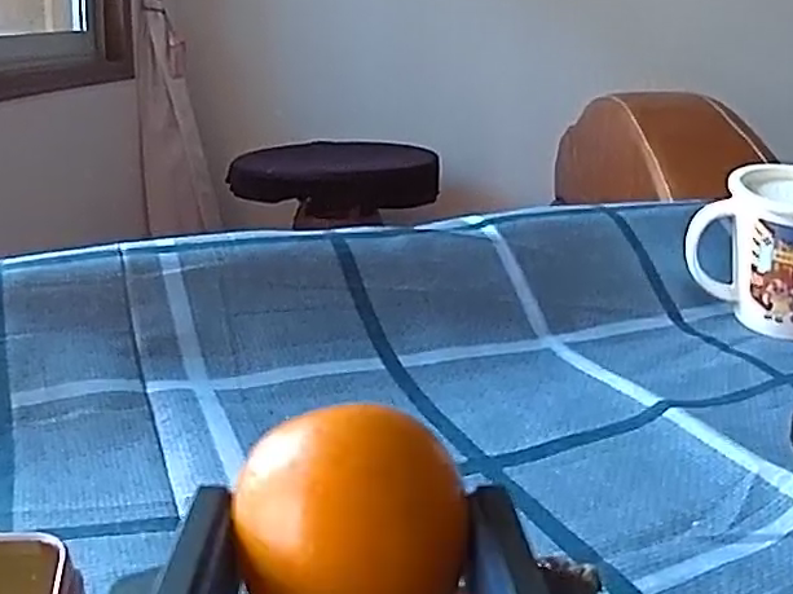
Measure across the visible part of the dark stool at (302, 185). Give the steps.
Actual size ≈ 58.0 cm
Opposite edges: (227, 185), (439, 185)
Size in the image = 439 − 227 = 212 px
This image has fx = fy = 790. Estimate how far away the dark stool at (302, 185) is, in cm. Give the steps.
Distance from the camera = focal length × actual size ÷ size in the image = 790 × 58.0 ÷ 212 = 216.1 cm
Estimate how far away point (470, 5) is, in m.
2.366
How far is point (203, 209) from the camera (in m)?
2.473
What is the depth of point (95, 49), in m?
2.180
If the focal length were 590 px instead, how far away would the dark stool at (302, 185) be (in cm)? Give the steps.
Distance from the camera = focal length × actual size ÷ size in the image = 590 × 58.0 ÷ 212 = 161.4 cm
